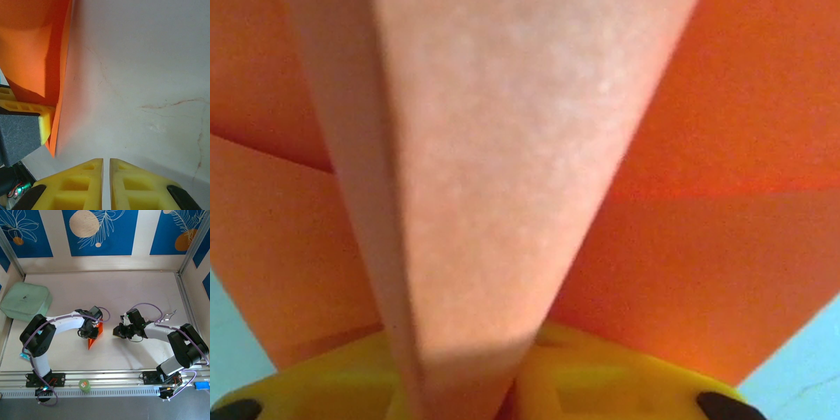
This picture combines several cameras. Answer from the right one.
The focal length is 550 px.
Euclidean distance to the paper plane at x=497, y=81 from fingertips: 2.4 in
